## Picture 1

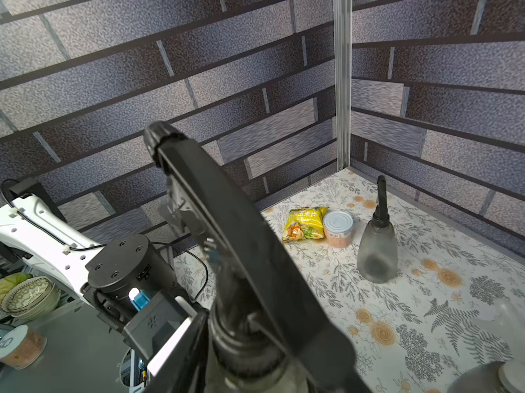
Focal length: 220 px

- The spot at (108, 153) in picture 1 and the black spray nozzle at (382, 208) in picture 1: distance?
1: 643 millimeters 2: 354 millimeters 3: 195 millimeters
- 1: 643 millimeters
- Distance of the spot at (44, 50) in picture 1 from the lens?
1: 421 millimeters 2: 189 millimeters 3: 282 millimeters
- 1: 421 millimeters
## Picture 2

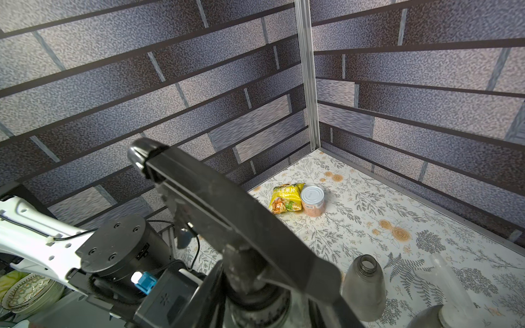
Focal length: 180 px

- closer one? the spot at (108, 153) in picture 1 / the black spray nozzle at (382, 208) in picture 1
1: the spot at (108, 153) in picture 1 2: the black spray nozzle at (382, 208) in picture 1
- 2: the black spray nozzle at (382, 208) in picture 1
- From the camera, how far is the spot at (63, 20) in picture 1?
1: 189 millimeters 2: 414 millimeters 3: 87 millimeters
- 2: 414 millimeters
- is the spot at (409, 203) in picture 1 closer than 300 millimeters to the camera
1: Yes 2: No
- 2: No
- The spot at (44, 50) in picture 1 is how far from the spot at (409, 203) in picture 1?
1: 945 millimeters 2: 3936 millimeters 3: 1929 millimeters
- 1: 945 millimeters
